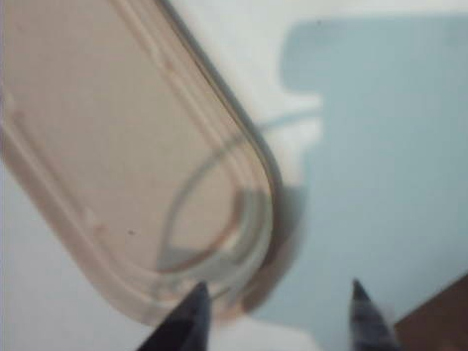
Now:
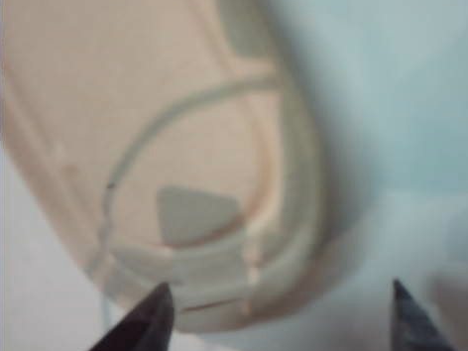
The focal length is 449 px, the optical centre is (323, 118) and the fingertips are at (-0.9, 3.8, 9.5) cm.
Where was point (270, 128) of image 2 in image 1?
[240, 175]
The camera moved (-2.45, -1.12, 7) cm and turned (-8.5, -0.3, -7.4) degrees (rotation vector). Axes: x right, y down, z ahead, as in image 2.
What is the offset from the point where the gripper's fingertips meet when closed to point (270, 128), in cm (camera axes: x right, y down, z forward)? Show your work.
Match in image 1: (240, 175)
Lens distortion: small
With the camera's turn undone = (240, 175) rotated by (8.5, 0.3, 7.4) degrees = (241, 97)
Shift in y = 97 - 128 = -31 px
Pixels from centre = 97 - 118 = -21 px
Depth = (focal length * move down - pixels from centre * move ahead) / shift = (449 * (-1.12) - (-21) * 7) / (-31) = (-502.88 - (-147)) / (-31) = -355.88 / (-31) = 11.5 cm
Right of the camera = (x - centre x) * depth / focal length = (270 - 323) * 11.5 / 449 = -1.4 cm
Down from the camera = (y - centre y) * depth / focal length = (128 - 118) * 11.5 / 449 = 0.3 cm
Offset = (right, down, depth) - fingertips = (-1.4, 0.3, 11.5) - (-0.9, 3.8, 9.5) = (-0.5, -3.5, 2.0) cm
Between the fingers? no
